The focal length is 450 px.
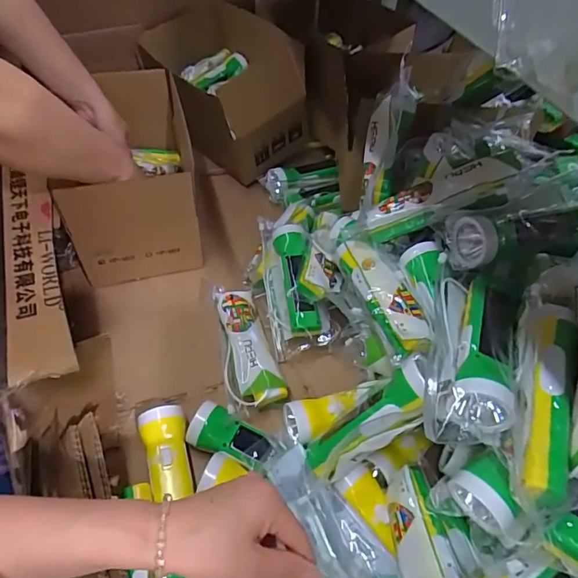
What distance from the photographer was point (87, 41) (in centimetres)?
76.9

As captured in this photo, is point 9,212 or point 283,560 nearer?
point 283,560

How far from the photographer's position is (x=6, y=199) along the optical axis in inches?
21.49

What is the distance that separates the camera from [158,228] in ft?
2.10

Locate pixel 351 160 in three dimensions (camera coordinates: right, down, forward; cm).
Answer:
(9.4, -19.3, 67.9)

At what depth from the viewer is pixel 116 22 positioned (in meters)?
0.75

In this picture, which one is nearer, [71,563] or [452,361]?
[71,563]

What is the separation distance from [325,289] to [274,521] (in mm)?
329

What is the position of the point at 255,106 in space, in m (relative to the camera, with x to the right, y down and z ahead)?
(-0.055, -0.296, 0.735)

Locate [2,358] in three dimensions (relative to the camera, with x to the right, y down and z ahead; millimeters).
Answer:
(-267, 65, 421)

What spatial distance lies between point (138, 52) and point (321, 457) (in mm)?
740

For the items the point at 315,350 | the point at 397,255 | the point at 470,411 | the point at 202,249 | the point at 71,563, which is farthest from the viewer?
the point at 202,249

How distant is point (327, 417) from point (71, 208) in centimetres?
41.2

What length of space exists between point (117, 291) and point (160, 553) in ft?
1.59

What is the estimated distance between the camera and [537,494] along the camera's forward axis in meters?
0.34

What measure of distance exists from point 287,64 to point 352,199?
237mm

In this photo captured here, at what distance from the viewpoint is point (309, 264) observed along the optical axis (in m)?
0.61

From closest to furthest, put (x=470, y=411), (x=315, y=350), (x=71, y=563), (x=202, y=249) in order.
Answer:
(x=71, y=563)
(x=470, y=411)
(x=315, y=350)
(x=202, y=249)

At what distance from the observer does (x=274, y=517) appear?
312 mm

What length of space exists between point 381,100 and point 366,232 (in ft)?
0.57

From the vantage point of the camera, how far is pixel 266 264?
684mm

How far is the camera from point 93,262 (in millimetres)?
657

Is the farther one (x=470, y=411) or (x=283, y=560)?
(x=470, y=411)
